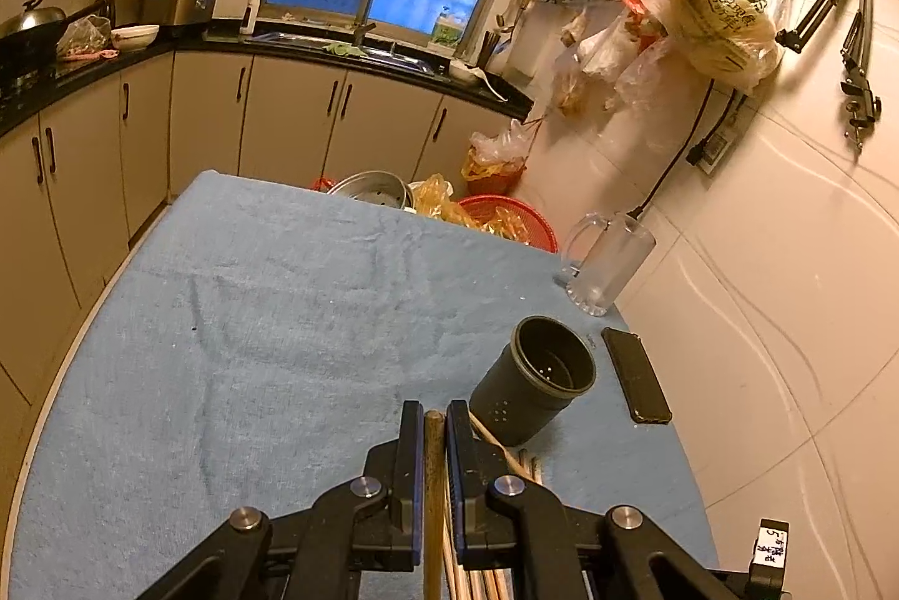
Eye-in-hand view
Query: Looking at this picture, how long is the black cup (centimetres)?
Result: 11.8
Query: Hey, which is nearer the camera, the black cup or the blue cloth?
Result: black cup
